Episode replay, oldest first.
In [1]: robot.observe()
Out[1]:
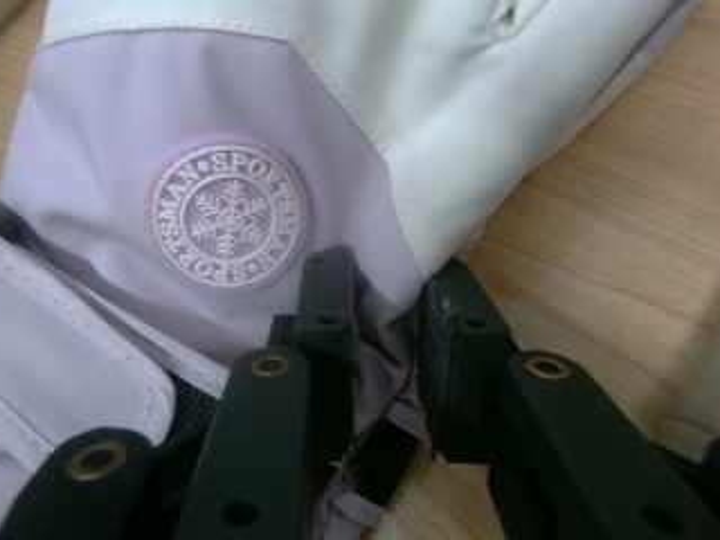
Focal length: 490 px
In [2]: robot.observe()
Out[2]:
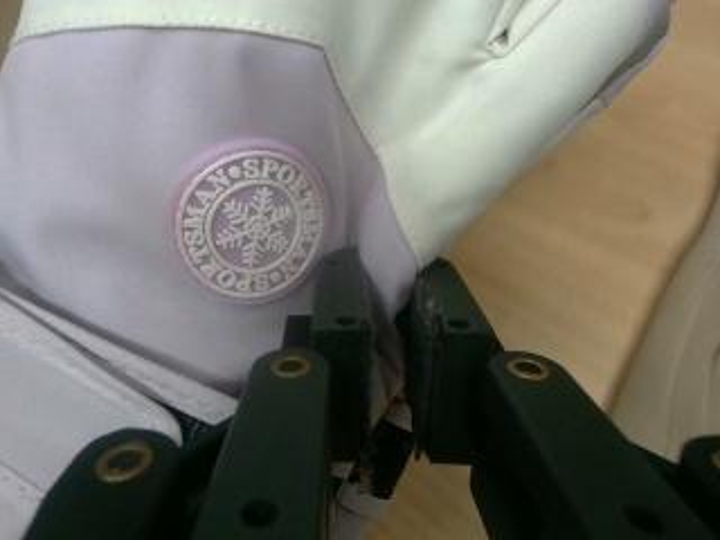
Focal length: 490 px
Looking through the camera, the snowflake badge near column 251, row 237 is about 0.086 meters away.
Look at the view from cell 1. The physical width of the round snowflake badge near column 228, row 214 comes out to 0.027 meters.
